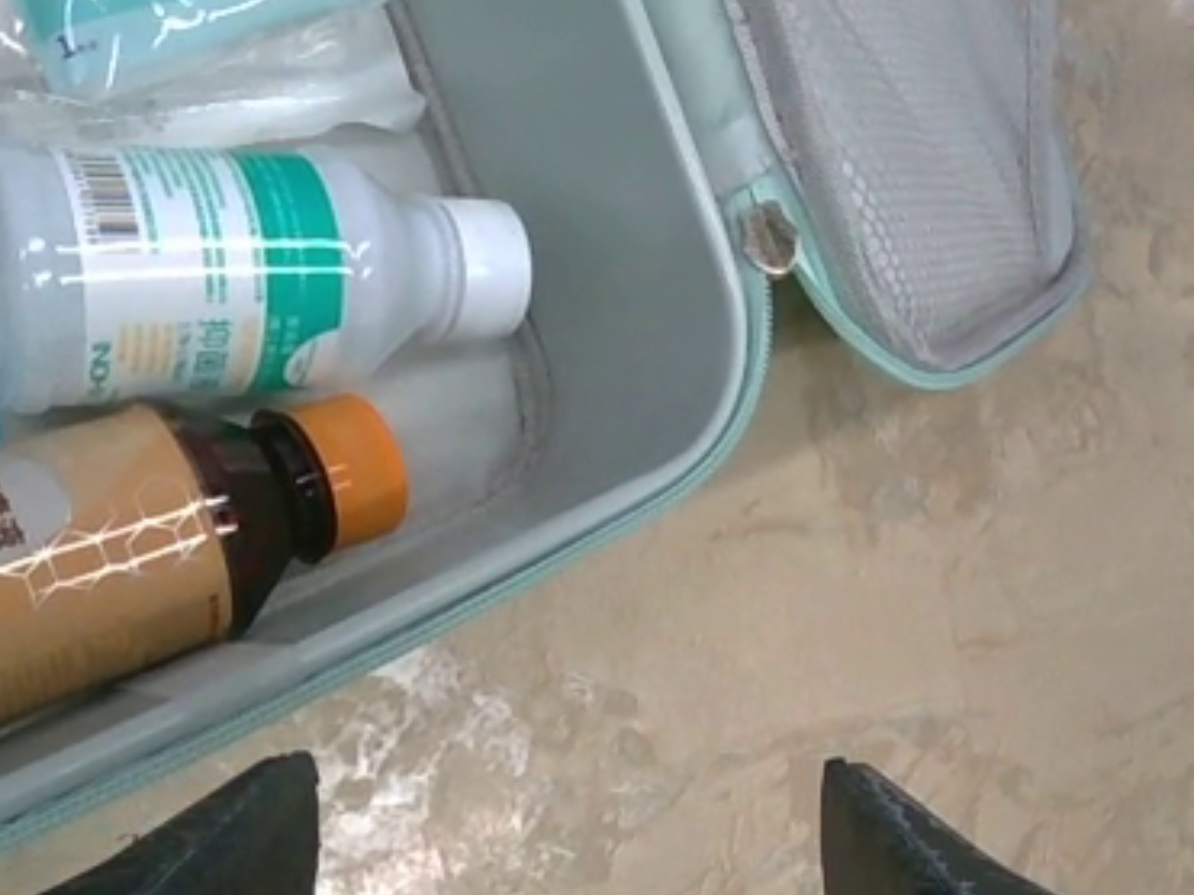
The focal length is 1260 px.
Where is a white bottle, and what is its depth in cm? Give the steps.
Position in the image: (133, 272)
Endpoints: (247, 152), (247, 394)
Apparent size = 394 − 152 = 242 px
Physical size ≈ 4.2 cm
Distance from the camera = focal length × physical size ÷ apparent size = 1260 × 4.2 ÷ 242 = 21.9 cm
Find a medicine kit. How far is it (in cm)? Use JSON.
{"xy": [732, 37], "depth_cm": 22.9}
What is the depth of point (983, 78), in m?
0.36
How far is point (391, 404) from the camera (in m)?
0.27
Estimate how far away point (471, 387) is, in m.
0.28
